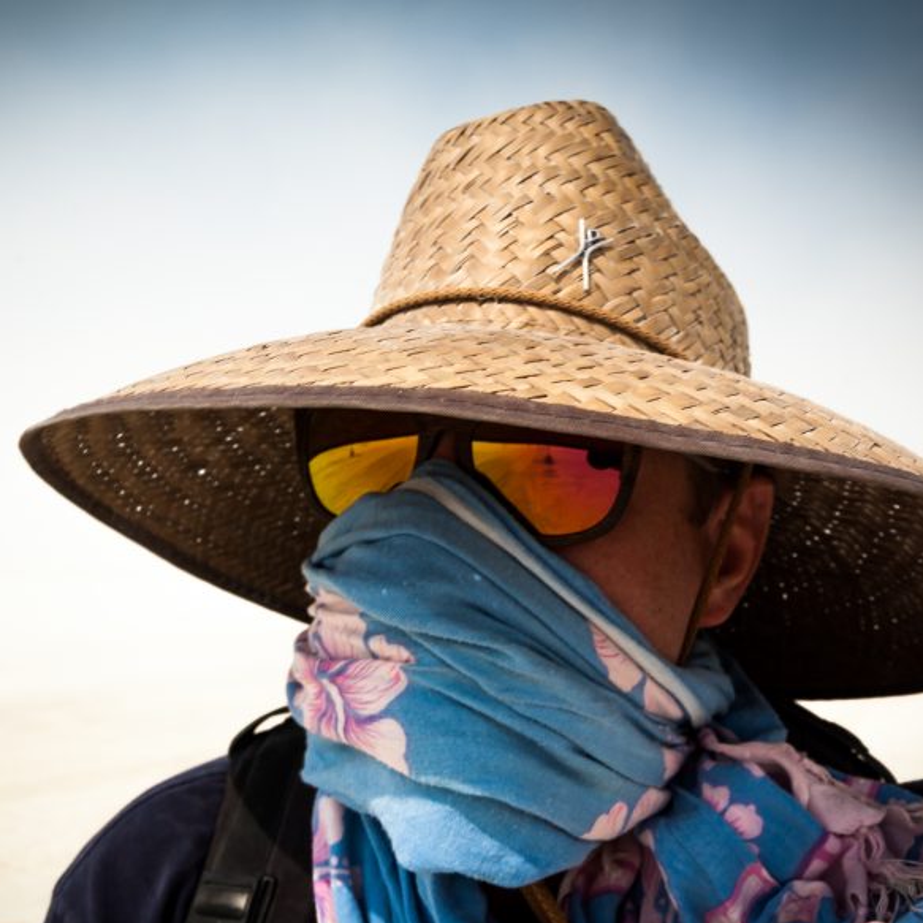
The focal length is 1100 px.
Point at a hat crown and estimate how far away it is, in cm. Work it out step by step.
Pixel: (558, 241)
Edge pixels: (412, 193), (738, 301)
Apparent span = √((738 − 412)² + (301 − 193)²) = 343 px
Physical span ≈ 14.6 cm
Depth = focal length × physical span ÷ apparent span = 1100 × 14.6 ÷ 343 = 46.8 cm
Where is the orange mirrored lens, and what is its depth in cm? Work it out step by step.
Pixel: (550, 483)
Edge pixels: (470, 456), (613, 504)
Apparent span = √((613 − 470)² + (504 − 456)²) = 151 px
Physical span ≈ 5.8 cm
Depth = focal length × physical span ÷ apparent span = 1100 × 5.8 ÷ 151 = 42.3 cm
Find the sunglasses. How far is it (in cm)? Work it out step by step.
Pixel: (483, 452)
Edge pixels: (296, 439), (632, 486)
Apparent span = √((632 − 296)² + (486 − 439)²) = 339 px
Physical span ≈ 13.3 cm
Depth = focal length × physical span ÷ apparent span = 1100 × 13.3 ÷ 339 = 43.2 cm
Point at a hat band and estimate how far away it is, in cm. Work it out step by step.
Pixel: (518, 300)
Edge pixels: (376, 309), (679, 357)
Apparent span = √((679 − 376)² + (357 − 309)²) = 307 px
Physical span ≈ 12.3 cm
Depth = focal length × physical span ÷ apparent span = 1100 × 12.3 ÷ 307 = 44.1 cm
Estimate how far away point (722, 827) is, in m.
0.42
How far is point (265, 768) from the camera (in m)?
0.48
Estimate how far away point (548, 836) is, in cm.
39.9
